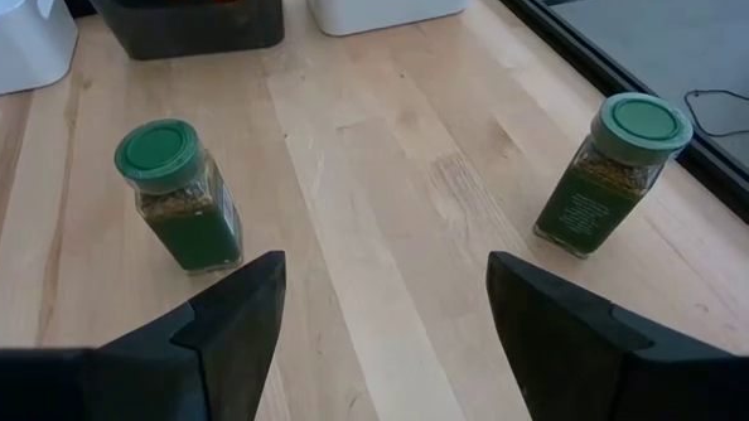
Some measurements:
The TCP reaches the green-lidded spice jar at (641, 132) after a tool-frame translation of 0.141 metres right, 0.013 metres up and 0.112 metres forward.
